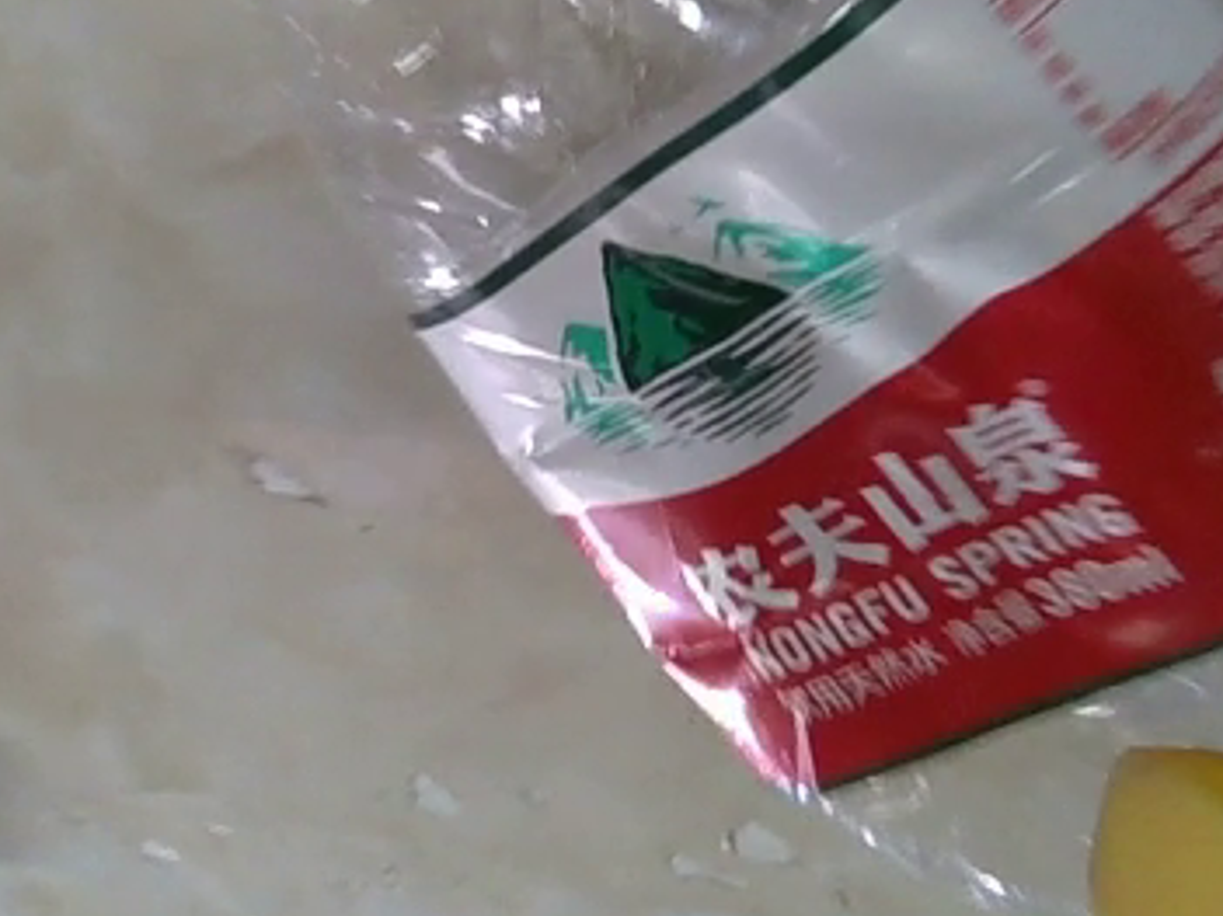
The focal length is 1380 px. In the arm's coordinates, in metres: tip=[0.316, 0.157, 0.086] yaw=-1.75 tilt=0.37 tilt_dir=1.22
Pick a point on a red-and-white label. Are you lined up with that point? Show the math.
Red-and-white label: pixel (1015, 356)
Going straight down, the gripper lands at: (604, 495)
Error right in the picture ≈ 0.034 m
Error up in the picture ≈ 0.020 m
Picture right, in the arm's axes = (cos(yaw), sin(yaw)) = (cos(-1.75), sin(-1.75)) = (-0.178, -0.984)
Picture up, in the arm's axes = (-sin(yaw), cos(yaw)) = (0.984, -0.178)
Move = error right × picture right + error up × picture up = 0.034 × (-0.178, -0.984) + 0.020 × (0.984, -0.178) = (0.014, -0.037) m
Goal = tip + move = (0.316, 0.157) + (0.014, -0.037) = (0.330, 0.120) m
Distance to move = √(0.014² + (-0.037)²) = 0.040 m
Lined up (within 0.02 m)? 0.040 ≥ 0.02, so no
